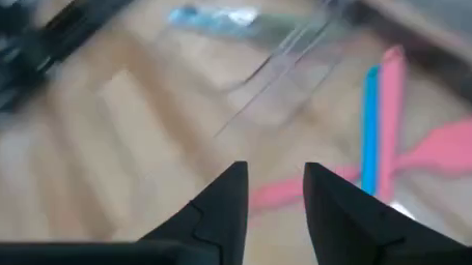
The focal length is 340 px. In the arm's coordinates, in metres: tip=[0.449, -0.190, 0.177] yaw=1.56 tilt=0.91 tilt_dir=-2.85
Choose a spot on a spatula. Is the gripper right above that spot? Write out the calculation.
Spatula: at (469, 146)
Where the gripper would land: (344, 250)
Gap right in the picture ≈ 0.101 m
Gap up in the picture ≈ 0.069 m
Picture right, in the arm's axes = (cos(yaw), sin(yaw)) = (cos(1.56), sin(1.56)) = (0.011, 1.000)
Picture up, in the arm's axes = (-sin(yaw), cos(yaw)) = (-1.000, 0.011)
Move = gap right * picture right + gap up * picture up = 0.101 * (0.011, 1.000) + 0.069 * (-1.000, 0.011) = (-0.068, 0.102) m
Target = tip + move = (0.449, -0.190) + (-0.068, 0.102) = (0.381, -0.088) m
Length of the move = sqrt((-0.068)^2 + 0.102^2) = 0.123 m
Lined up (within 0.02 m)? 0.123 >= 0.02, so no
